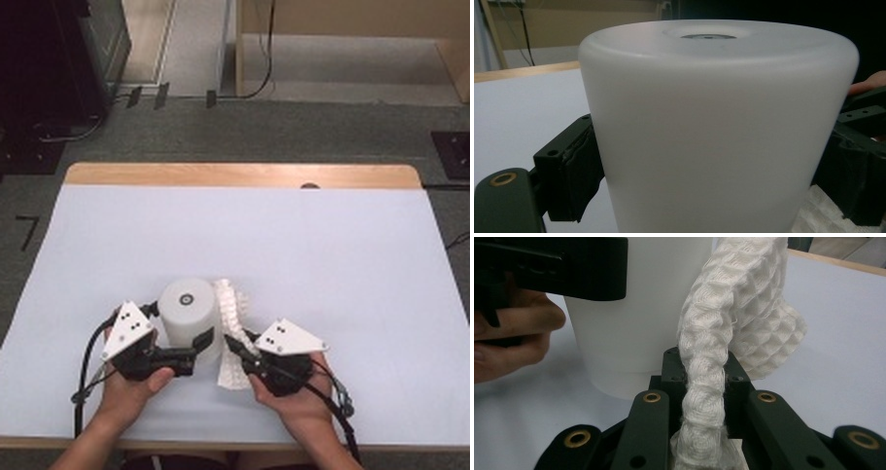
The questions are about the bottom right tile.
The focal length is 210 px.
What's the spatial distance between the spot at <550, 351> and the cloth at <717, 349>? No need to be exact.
213 mm
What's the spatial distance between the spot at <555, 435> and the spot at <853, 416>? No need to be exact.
224 mm
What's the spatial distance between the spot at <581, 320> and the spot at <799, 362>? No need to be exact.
188 mm
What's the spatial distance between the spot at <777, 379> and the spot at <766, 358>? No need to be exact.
55 mm
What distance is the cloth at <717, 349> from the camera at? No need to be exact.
78 mm
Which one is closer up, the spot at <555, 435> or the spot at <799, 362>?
the spot at <555, 435>
